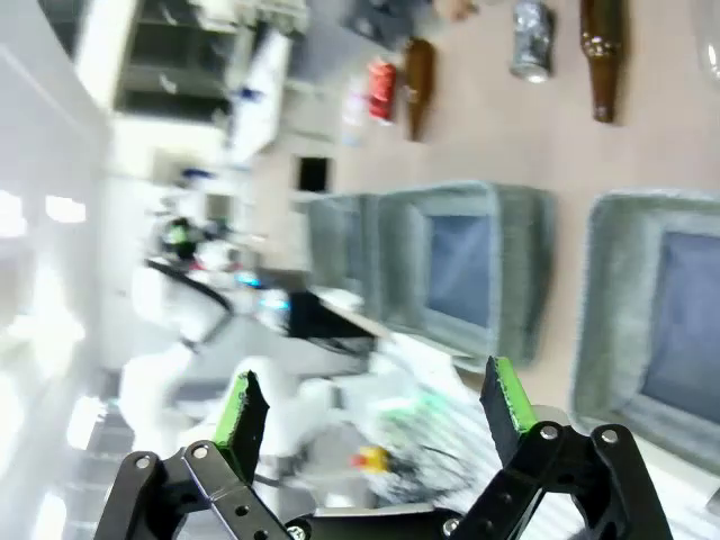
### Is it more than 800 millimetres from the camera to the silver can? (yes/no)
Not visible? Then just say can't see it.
no

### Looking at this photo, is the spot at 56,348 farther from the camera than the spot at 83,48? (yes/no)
no

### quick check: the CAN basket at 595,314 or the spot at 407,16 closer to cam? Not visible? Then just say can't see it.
CAN basket at 595,314

